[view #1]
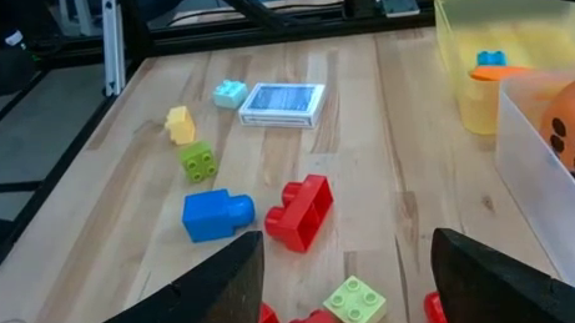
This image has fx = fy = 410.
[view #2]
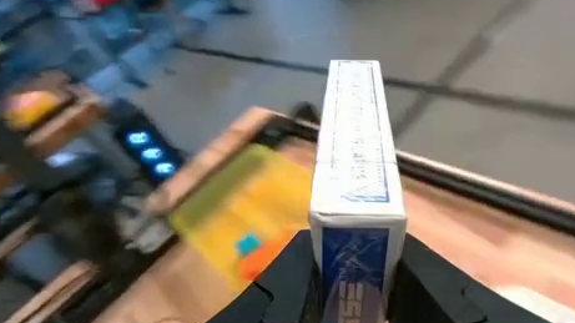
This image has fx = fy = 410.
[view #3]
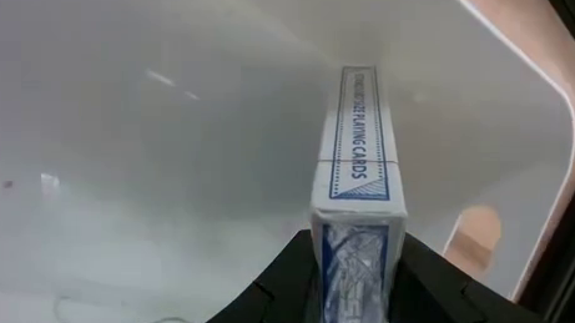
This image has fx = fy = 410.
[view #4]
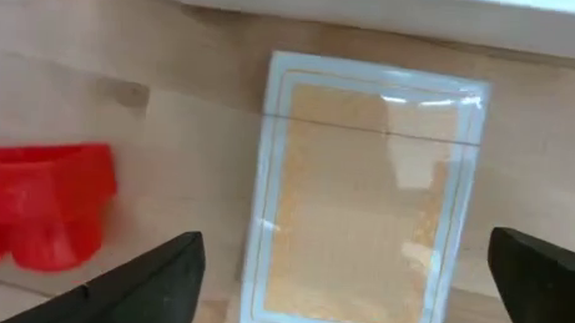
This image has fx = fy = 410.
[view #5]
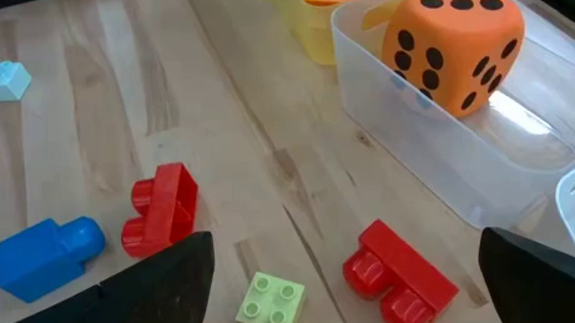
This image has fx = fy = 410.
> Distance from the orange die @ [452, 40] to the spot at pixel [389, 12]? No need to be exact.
~79mm
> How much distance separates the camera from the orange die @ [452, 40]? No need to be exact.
~274mm
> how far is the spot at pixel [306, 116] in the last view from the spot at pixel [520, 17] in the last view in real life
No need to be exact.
~179mm
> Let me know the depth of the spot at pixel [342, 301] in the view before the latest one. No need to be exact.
~129mm
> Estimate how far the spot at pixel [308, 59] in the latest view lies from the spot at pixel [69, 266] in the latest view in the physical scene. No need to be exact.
~270mm
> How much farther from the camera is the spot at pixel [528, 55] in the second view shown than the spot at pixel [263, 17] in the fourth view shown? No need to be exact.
1914mm
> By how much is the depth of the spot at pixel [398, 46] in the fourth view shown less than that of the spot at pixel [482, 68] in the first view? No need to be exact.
308mm
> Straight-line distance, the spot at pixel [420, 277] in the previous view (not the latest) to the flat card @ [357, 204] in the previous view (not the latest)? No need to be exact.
~31mm
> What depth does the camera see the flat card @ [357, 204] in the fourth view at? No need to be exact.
~126mm
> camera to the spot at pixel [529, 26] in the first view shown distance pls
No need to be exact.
~565mm
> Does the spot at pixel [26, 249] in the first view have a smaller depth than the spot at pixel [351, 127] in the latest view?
no
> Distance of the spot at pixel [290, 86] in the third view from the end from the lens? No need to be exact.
~166mm
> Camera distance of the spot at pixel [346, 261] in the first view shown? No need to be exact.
~323mm
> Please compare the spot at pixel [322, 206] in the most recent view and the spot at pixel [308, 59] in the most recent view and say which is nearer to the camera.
the spot at pixel [322, 206] in the most recent view
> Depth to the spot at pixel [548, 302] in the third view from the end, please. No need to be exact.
~269mm
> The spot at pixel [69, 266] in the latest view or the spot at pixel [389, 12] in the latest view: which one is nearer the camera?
the spot at pixel [69, 266] in the latest view
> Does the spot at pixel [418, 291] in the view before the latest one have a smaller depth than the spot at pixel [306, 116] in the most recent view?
yes
